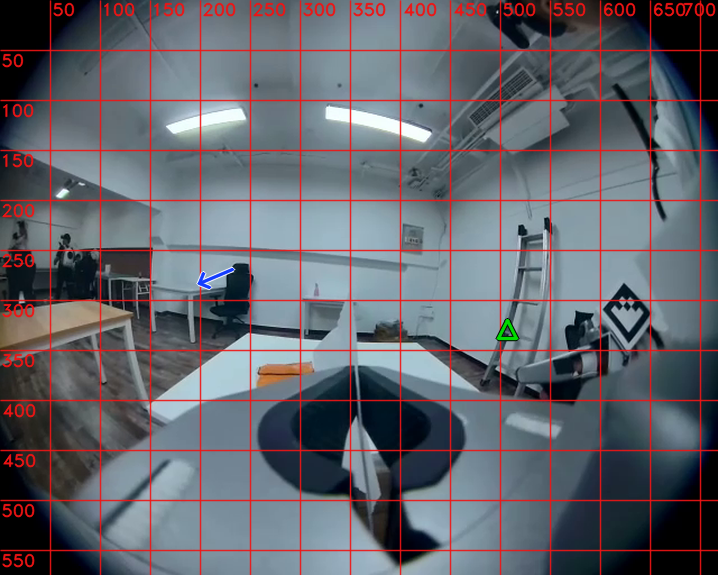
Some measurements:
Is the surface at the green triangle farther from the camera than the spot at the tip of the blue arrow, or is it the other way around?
spot at the tip of the blue arrow

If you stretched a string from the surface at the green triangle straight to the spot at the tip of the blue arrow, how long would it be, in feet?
13.8

